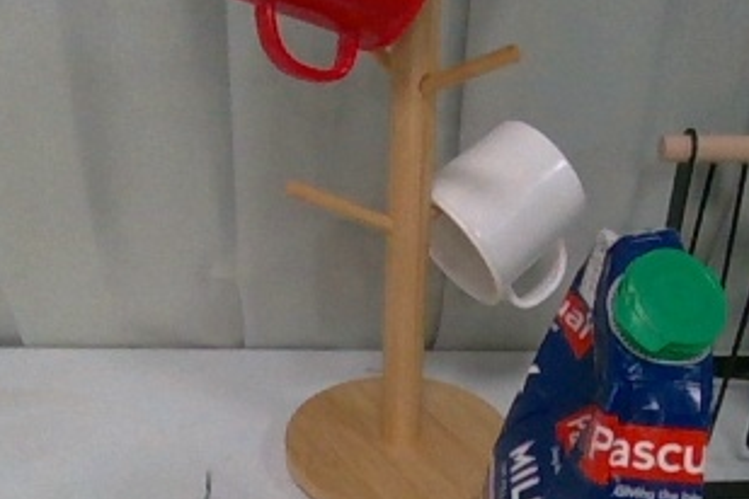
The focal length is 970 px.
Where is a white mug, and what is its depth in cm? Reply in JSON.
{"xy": [505, 199], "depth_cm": 46.4}
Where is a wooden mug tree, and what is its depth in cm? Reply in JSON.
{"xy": [393, 446], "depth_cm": 52.4}
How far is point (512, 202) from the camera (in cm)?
46.4
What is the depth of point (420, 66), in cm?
41.7
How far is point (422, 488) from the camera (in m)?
0.498
